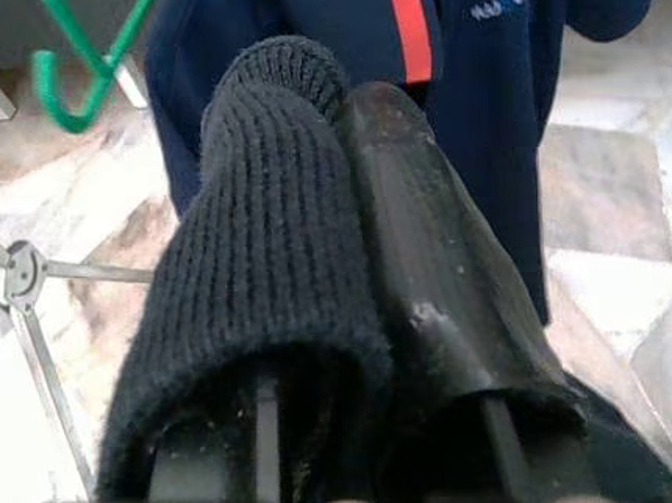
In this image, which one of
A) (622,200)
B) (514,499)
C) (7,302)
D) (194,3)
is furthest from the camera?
(622,200)

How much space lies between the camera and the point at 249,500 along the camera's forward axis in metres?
0.071

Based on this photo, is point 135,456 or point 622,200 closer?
point 135,456

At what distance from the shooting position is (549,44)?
0.507 metres

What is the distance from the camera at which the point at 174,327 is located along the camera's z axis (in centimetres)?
8.4

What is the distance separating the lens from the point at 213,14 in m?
0.249

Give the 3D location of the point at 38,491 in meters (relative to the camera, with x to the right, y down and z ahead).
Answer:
(-0.440, 0.353, 0.940)

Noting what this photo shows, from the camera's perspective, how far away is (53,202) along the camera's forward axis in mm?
1343

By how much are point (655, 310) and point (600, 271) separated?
0.089 metres

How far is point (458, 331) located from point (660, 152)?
1083mm

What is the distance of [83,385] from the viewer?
3.403 feet

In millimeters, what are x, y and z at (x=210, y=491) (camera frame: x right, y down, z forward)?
(-14, 27, 72)

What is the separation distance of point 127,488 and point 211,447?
0.012 metres

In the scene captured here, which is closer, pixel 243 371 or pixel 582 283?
pixel 243 371

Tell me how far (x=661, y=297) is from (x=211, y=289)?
0.937 metres

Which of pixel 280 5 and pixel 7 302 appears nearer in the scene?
pixel 280 5

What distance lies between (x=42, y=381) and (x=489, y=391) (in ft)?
2.690

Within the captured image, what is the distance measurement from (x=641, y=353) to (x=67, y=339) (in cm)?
90.3

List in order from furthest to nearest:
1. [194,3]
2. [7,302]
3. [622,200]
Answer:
[622,200] > [7,302] > [194,3]

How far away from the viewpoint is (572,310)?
36.06 inches

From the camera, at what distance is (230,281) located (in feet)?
0.283

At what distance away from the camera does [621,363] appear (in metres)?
0.858

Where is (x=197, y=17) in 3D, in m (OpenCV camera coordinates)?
(-0.055, -0.093, 0.245)
